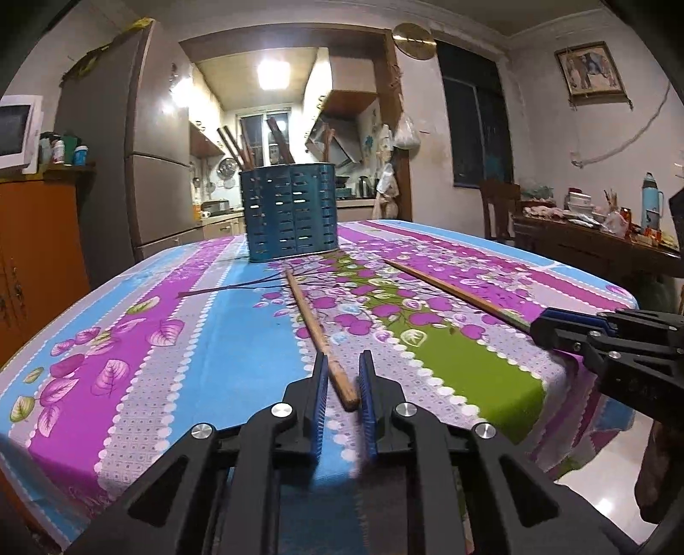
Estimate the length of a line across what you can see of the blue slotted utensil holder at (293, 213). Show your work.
Real size: about 14.1 cm
Edges: (244, 216), (337, 207)
Size in pixels = sqrt((337 - 244)^2 + (216 - 207)^2) = 93 px
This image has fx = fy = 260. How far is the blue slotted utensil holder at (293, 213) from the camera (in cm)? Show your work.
Distance = focal length * real size / size in pixels = 260 * 14.1 / 93 = 39.4 cm
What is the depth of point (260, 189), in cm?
34.4
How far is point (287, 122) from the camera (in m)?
3.178
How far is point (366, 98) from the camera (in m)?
1.674
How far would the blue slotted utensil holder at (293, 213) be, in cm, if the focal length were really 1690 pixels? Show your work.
Distance = focal length * real size / size in pixels = 1690 * 14.1 / 93 = 256.2 cm
